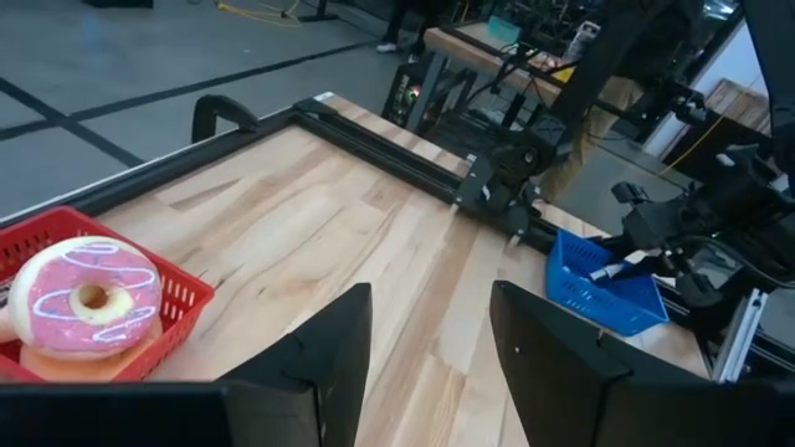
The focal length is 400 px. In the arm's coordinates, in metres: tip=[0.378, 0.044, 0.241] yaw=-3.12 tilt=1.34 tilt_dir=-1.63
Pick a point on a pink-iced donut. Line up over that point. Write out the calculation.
Pink-iced donut: at (91, 298)
Where the gripper would land: below the image
Gap right in the image ≈ -0.168 m
Gap up in the image ≈ 0.112 m
Image right, in the arm's axes = (cos(yaw), sin(yaw)) = (cos(-3.12), sin(-3.12)) = (-1.000, -0.022)
Image up, in the arm's axes = (-sin(yaw), cos(yaw)) = (0.022, -1.000)
Move = gap right × image right + gap up × image up = -0.168 × (-1.000, -0.022) + 0.112 × (0.022, -1.000) = (0.170, -0.108) m
New position = tip + move = (0.378, 0.044) + (0.170, -0.108) = (0.548, -0.064) m
Length of the move = √(0.170² + (-0.108)²) = 0.201 m
Lined up before moving (within 0.02 m)? 0.201 ≥ 0.02, so no
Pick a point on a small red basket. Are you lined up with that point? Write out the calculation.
Small red basket: at (186, 296)
Where the gripper would land: below the image
Gap right in the image ≈ -0.123 m
Gap up in the image ≈ 0.156 m
Image right, in the arm's axes = (cos(yaw), sin(yaw)) = (cos(-3.12), sin(-3.12)) = (-1.000, -0.022)
Image up, in the arm's axes = (-sin(yaw), cos(yaw)) = (0.022, -1.000)
Move = gap right × image right + gap up × image up = -0.123 × (-1.000, -0.022) + 0.156 × (0.022, -1.000) = (0.126, -0.153) m
New position = tip + move = (0.378, 0.044) + (0.126, -0.153) = (0.504, -0.109) m
Length of the move = √(0.126² + (-0.153)²) = 0.198 m
Lined up (within 0.02 m)? 0.198 ≥ 0.02, so no
